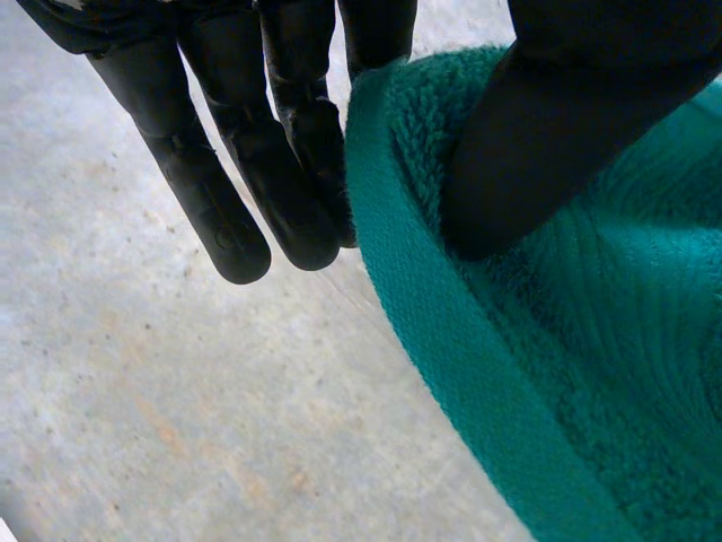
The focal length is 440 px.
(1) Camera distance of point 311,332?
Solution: 71 centimetres
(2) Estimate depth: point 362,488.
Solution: 64 centimetres
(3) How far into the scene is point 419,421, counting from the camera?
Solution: 68 centimetres
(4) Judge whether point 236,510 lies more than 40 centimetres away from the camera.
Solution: yep
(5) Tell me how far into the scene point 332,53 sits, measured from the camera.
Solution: 91 centimetres
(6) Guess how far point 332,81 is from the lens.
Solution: 89 centimetres
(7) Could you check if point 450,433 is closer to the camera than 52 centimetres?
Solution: nope
